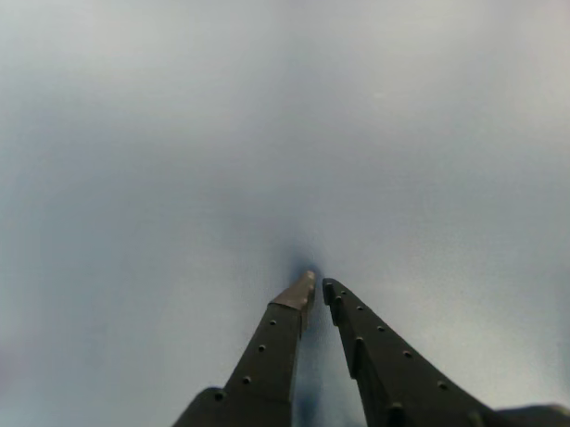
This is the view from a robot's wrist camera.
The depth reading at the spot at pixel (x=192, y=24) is one hundred seventeen millimetres.
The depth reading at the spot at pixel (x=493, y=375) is one hundred twenty-two millimetres.
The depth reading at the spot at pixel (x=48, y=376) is one hundred twenty-four millimetres.
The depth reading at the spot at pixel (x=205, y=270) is one hundred twenty-one millimetres.
